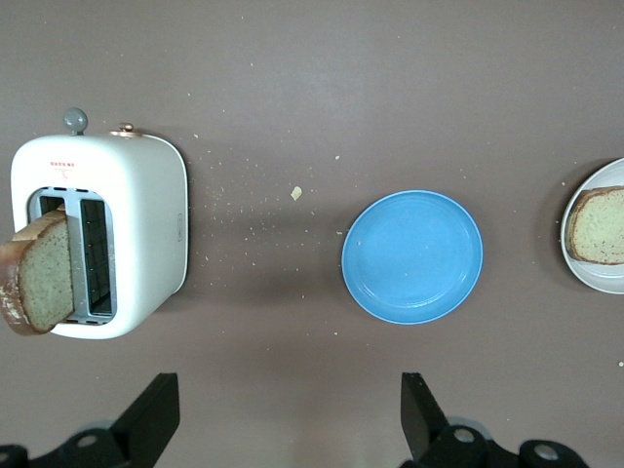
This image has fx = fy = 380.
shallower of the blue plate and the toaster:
the toaster
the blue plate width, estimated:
19.7 centimetres
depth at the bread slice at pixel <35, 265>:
34.6 centimetres
